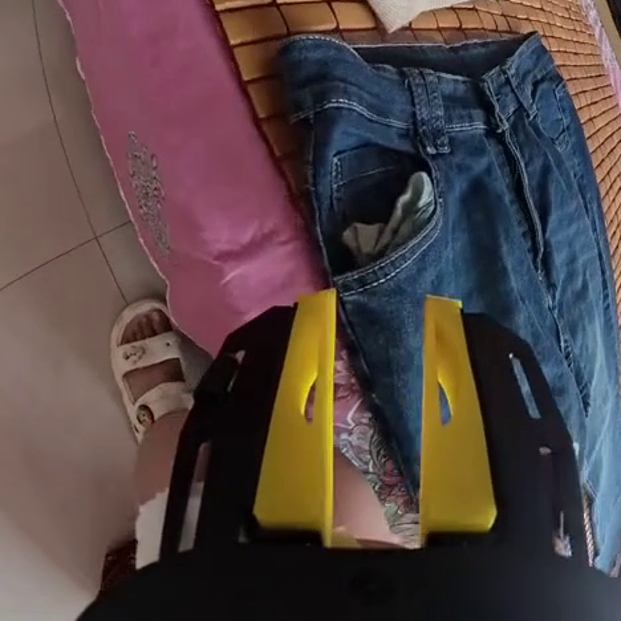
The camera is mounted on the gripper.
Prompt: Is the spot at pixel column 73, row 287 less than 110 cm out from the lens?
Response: yep

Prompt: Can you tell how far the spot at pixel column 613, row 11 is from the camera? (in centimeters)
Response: approximately 58 cm

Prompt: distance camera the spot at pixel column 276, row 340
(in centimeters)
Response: approximately 10 cm

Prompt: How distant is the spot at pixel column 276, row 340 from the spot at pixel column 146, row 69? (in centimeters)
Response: approximately 18 cm

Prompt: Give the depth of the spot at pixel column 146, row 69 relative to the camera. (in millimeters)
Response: approximately 178 mm

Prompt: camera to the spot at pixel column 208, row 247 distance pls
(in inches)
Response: approximately 8 in

